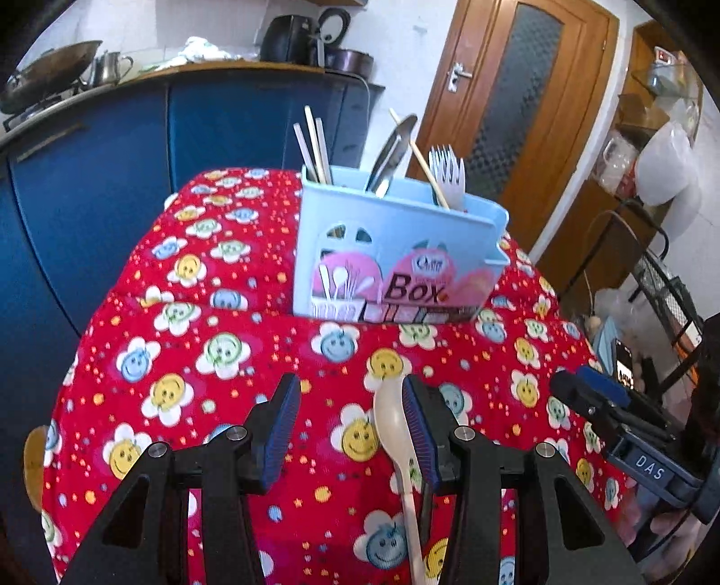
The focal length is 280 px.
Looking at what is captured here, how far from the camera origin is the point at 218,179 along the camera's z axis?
1.244 feet

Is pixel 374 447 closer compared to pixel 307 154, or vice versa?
pixel 374 447

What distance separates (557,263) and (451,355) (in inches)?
52.46

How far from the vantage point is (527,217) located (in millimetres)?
1285

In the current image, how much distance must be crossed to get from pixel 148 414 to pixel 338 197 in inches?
7.57

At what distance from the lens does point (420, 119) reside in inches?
48.32

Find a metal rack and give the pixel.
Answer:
(666, 288)

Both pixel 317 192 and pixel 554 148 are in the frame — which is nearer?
pixel 317 192

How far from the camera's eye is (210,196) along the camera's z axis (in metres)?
0.33

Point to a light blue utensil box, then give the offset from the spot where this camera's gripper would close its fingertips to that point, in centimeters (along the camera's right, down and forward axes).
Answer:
(396,261), offset (3.1, -6.9, 6.9)

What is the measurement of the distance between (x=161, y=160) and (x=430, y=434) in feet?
2.32

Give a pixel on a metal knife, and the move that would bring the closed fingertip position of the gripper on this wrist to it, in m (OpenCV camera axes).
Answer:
(389,155), offset (0.029, -0.158, 0.069)

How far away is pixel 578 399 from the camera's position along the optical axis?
0.12 m

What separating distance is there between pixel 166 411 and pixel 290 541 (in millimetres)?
113

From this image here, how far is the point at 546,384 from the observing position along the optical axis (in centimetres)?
22.2

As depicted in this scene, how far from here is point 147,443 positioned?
12.6cm

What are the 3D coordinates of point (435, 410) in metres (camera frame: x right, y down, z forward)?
(0.028, 0.035, 0.088)

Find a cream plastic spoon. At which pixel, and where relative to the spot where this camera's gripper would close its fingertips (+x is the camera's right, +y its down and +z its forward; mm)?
(396, 432), offset (28, 45, 35)

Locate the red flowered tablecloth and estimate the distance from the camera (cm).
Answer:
(216, 351), 18.6 cm

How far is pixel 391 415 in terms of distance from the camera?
0.17m

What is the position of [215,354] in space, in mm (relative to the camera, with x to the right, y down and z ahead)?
(-101, 34, 185)

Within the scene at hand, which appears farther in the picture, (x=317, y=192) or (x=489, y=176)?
(x=489, y=176)
